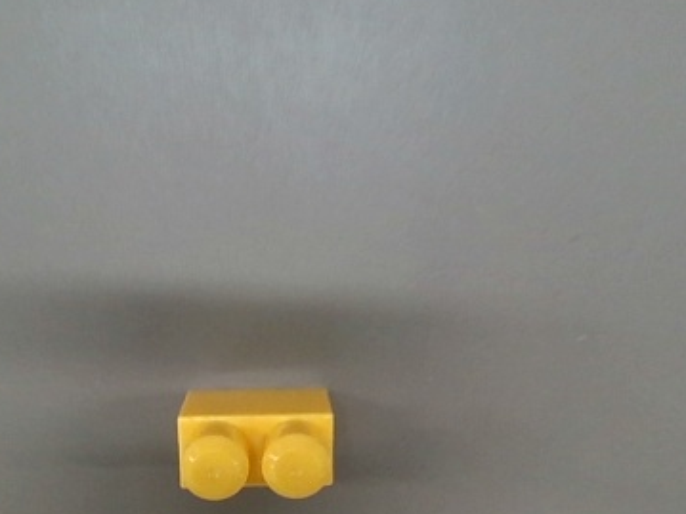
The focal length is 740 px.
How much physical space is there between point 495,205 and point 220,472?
0.163 m

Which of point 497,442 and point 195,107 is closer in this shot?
point 195,107

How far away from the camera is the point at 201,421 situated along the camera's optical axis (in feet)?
0.951

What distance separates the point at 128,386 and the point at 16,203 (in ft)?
0.303

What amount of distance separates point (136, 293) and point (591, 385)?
8.24 inches

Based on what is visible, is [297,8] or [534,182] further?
[534,182]

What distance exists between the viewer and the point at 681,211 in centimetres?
34.1

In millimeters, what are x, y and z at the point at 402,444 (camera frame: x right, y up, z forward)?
(27, -86, 337)

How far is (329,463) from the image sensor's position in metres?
0.292

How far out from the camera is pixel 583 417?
1.136 ft

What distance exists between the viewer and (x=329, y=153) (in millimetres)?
319

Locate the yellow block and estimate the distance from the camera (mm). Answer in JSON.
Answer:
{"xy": [257, 440], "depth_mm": 293}

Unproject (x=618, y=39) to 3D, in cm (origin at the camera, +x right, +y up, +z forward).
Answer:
(11.5, 9.2, 32.9)

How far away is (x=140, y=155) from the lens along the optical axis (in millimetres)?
309

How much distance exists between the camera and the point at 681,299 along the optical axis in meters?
0.345

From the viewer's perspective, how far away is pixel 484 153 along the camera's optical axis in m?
0.327

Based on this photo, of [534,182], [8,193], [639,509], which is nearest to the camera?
[8,193]

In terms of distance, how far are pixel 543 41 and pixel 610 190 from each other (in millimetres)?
71
